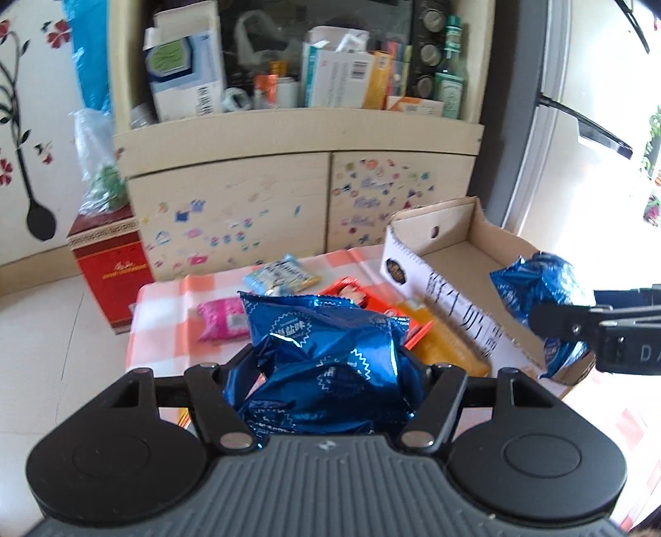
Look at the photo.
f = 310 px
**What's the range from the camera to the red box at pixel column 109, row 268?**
0.525 m

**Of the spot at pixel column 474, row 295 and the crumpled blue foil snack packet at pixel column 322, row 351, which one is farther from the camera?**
the spot at pixel column 474, row 295

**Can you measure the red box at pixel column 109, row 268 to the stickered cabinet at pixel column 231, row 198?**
0.376 m

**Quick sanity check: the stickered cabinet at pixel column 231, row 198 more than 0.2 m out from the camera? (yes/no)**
yes

